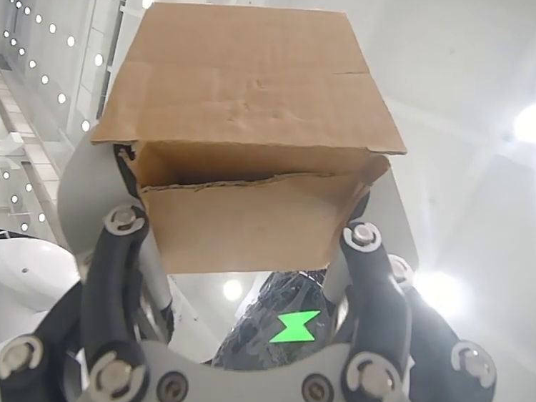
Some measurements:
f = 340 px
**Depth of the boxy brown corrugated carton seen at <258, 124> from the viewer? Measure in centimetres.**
9.6 centimetres from the camera.

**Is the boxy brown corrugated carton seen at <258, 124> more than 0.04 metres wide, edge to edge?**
yep

